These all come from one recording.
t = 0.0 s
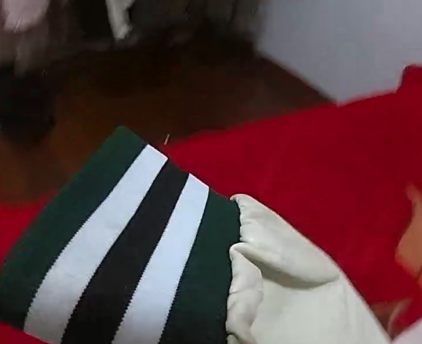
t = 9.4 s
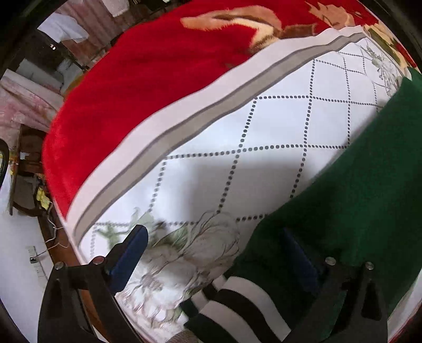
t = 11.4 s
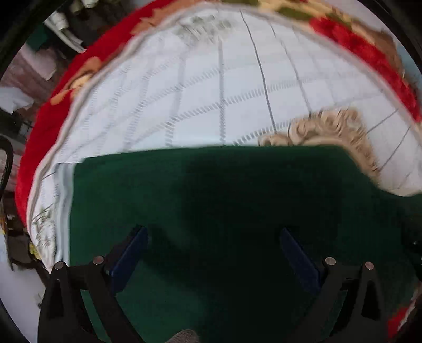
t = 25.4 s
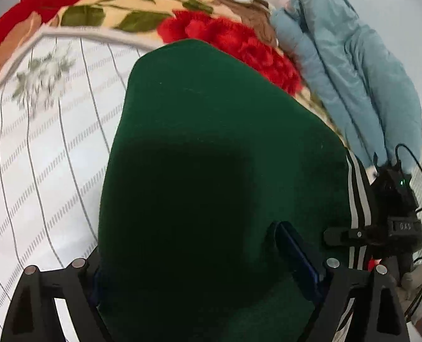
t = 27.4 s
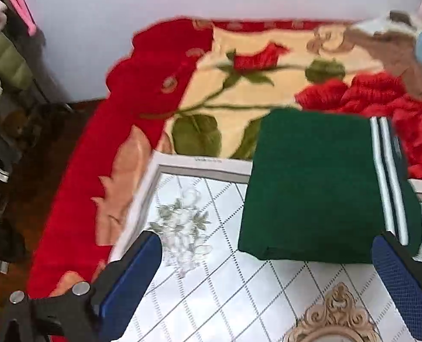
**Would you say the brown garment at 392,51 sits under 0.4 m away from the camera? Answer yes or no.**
no

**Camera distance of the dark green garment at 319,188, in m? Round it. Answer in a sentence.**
The dark green garment at 319,188 has a depth from the camera of 0.40 m.

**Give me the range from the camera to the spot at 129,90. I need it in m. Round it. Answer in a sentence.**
The z-distance from the camera to the spot at 129,90 is 0.71 m.

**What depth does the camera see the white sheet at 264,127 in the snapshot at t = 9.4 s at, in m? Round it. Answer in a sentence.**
Seen from the camera, the white sheet at 264,127 in the snapshot at t = 9.4 s lies at a depth of 0.12 m.

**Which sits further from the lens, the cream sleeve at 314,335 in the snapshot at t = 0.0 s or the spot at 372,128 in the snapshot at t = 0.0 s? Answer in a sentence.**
Given the spot at 372,128 in the snapshot at t = 0.0 s and the cream sleeve at 314,335 in the snapshot at t = 0.0 s, the farther one from the lens is the spot at 372,128 in the snapshot at t = 0.0 s.

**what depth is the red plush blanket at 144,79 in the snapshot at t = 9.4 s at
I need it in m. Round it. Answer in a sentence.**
From where the picture was taken, the red plush blanket at 144,79 in the snapshot at t = 9.4 s is about 0.14 m away.

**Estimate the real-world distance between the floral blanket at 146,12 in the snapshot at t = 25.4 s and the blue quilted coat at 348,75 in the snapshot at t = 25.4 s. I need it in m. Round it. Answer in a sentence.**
The distance separating the floral blanket at 146,12 in the snapshot at t = 25.4 s and the blue quilted coat at 348,75 in the snapshot at t = 25.4 s is roughly 0.63 m.

